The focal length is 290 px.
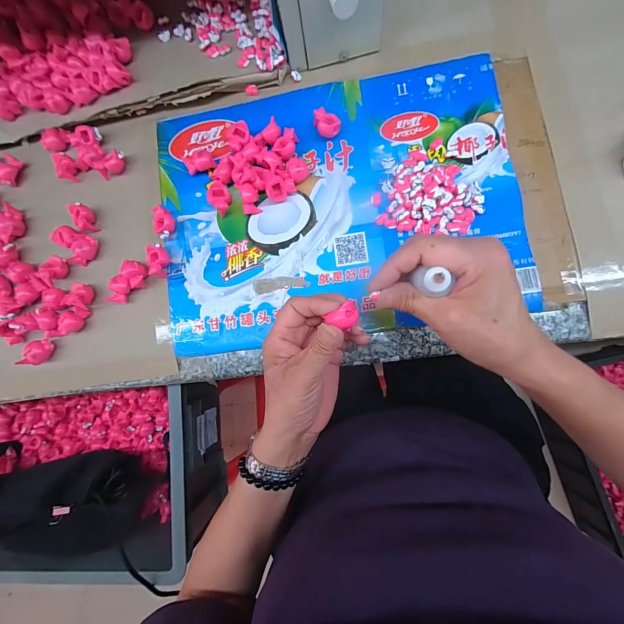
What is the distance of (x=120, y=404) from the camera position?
0.50m

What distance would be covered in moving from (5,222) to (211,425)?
384 millimetres

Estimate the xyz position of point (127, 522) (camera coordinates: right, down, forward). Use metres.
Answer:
(-0.263, 0.301, 0.411)

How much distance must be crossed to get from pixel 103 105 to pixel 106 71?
0.128 ft

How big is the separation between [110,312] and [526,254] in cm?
46.2

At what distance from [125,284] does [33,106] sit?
26.6 cm

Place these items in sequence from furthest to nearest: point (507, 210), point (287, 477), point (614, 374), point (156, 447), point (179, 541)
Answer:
point (614, 374) → point (156, 447) → point (179, 541) → point (507, 210) → point (287, 477)

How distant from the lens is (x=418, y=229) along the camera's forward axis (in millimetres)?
299

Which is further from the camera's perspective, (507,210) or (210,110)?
(210,110)

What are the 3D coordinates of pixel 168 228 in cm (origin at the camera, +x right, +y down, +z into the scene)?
(-16.2, -9.4, 32.3)

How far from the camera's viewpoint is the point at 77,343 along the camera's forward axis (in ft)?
1.13

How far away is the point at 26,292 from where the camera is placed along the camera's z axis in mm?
321

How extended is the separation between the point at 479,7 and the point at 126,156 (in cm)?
44.7

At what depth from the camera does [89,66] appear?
1.116 feet

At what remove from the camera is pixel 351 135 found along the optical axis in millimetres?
325

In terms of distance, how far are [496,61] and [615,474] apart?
0.42 meters

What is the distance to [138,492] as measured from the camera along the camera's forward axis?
1.367 feet

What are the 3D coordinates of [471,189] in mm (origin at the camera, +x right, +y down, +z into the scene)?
(165, -127, 296)

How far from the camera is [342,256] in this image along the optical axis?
310 millimetres

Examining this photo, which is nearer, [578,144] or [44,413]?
[578,144]

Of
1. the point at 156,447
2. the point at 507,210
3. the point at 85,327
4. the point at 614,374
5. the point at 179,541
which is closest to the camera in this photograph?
the point at 507,210

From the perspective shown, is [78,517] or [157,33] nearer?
[157,33]

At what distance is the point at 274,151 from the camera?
1.030ft
